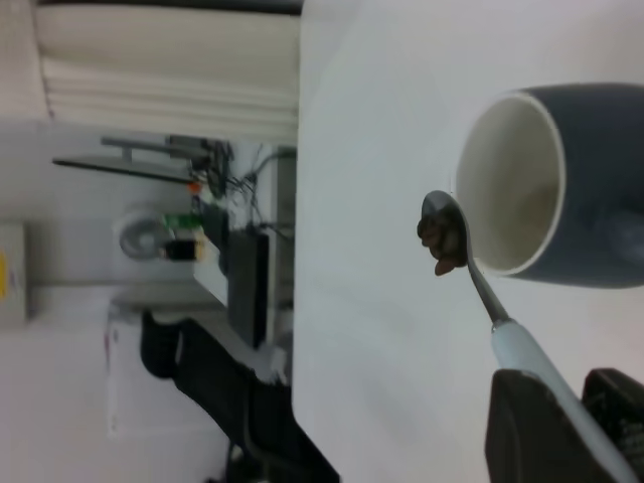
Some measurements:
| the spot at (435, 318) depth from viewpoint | 48 centimeters |
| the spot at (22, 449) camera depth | 246 centimeters |
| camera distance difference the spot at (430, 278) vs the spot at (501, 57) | 9 centimeters |
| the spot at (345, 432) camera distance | 67 centimeters |
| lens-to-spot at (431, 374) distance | 49 centimeters |
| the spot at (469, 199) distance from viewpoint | 28 centimeters |
